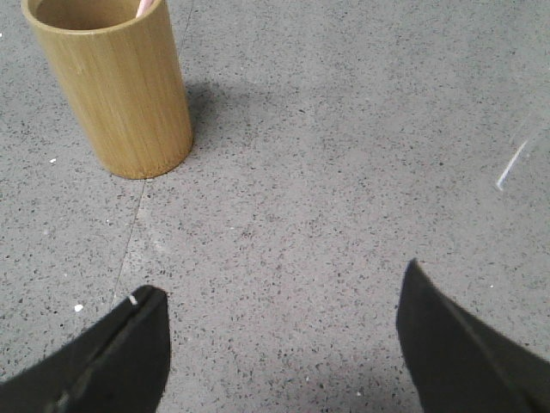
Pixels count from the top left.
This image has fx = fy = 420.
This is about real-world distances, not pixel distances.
How distant is the point at column 88, row 372 from the point at column 123, row 279? Reply in plain English.
Around 22.9 cm.
Tell me which of the point at column 37, row 176 and the point at column 151, row 270 is more distant from the lens. Reply in plain English.
The point at column 37, row 176.
Report the depth value at the point at column 88, row 372. Reply in plain English.
Depth: 7.4 cm.
i need the depth for the point at column 246, row 245
Reply in plain English.
It's about 30.4 cm away.
Looking at this photo, what's the depth of the point at column 200, row 277? Reply in plain English.
It's 29.0 cm away.
how far away is the point at column 88, row 267 from the camera in this shot
Reply in plain English.
The point at column 88, row 267 sits about 29.5 cm away.
Can you tell how far the point at column 123, row 279 is from the camera? Reply in plain English.
Approximately 29.0 cm.
